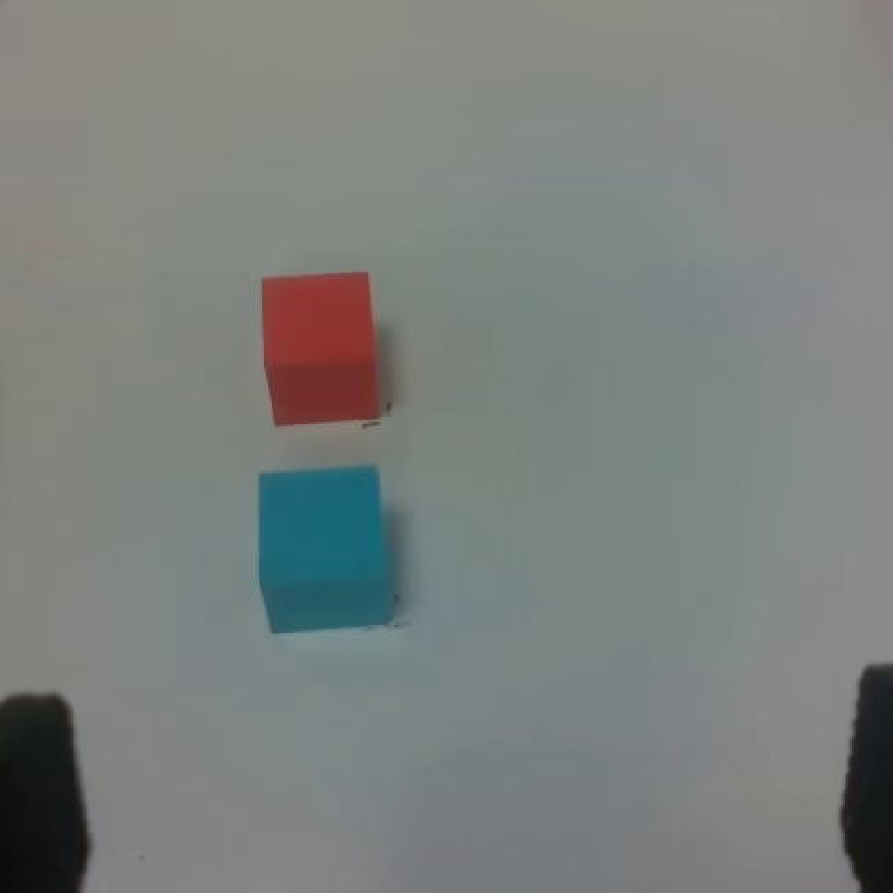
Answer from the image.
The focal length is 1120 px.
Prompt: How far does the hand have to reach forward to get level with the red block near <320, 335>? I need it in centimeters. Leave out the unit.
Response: 29.1

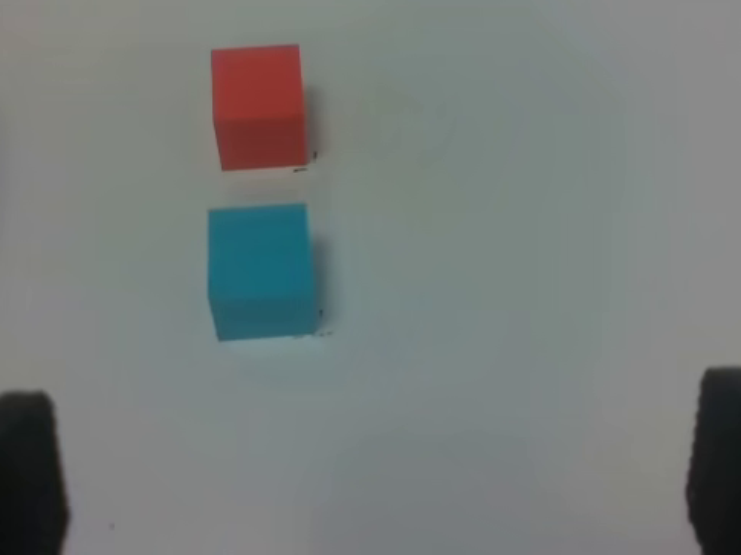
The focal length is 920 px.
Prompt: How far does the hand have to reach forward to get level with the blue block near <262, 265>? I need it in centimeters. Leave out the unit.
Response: 22.2

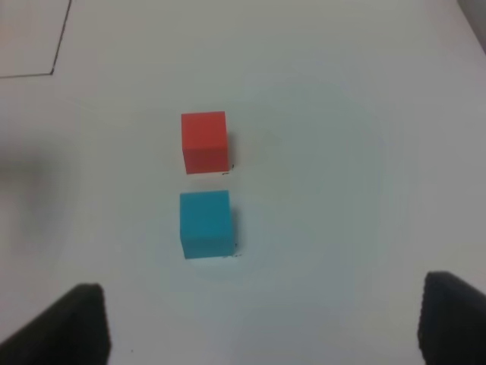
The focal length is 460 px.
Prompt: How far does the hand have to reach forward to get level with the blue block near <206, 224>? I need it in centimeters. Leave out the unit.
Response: 22.0

